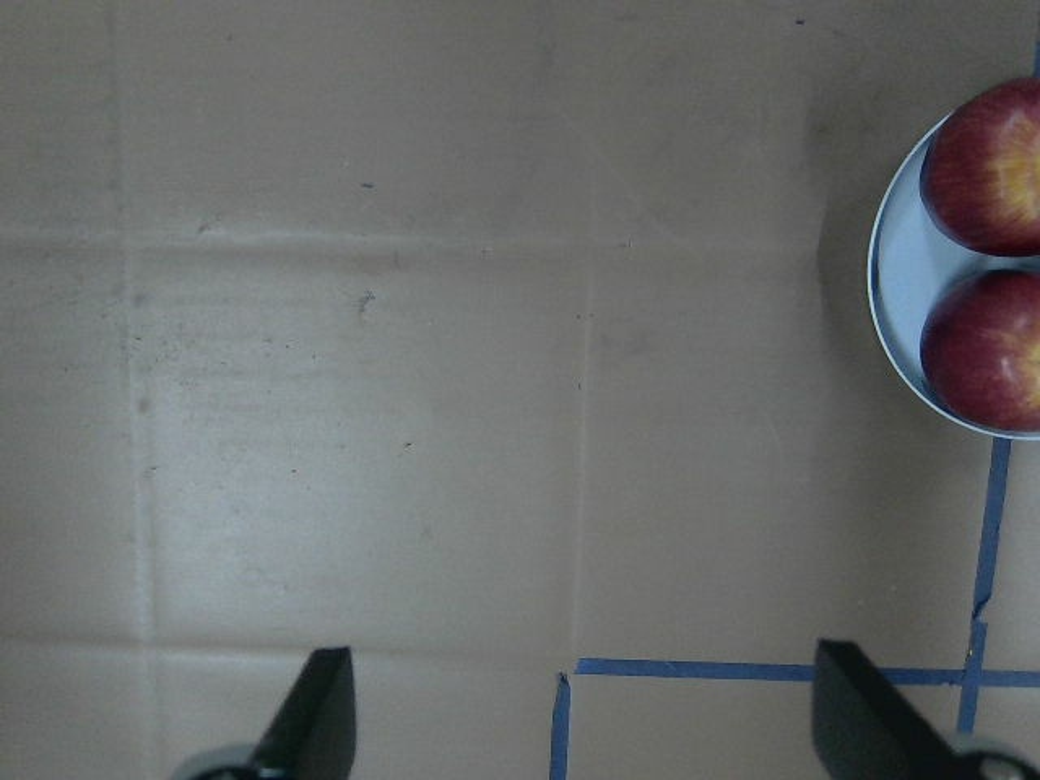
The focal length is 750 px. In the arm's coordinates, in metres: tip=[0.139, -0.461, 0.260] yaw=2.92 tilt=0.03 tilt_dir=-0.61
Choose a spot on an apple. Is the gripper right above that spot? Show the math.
Apple: pixel (980, 171)
Where the gripper would land: (560, 457)
Offset right in the image: about 0.185 m
Offset up in the image: about 0.138 m
Image right, in the arm's axes = (cos(yaw), sin(yaw)) = (cos(2.92), sin(2.92)) = (-0.976, 0.220)
Image up, in the arm's axes = (-sin(yaw), cos(yaw)) = (-0.220, -0.976)
Move = offset right * image right + offset up * image up = 0.185 * (-0.976, 0.220) + 0.138 * (-0.220, -0.976) = (-0.211, -0.094) m
New position = tip + move = (0.139, -0.461) + (-0.211, -0.094) = (-0.072, -0.555) m
Length of the move = sqrt((-0.211)^2 + (-0.094)^2) = 0.231 m
Lined up (within 0.02 m)? 0.231 >= 0.02, so no
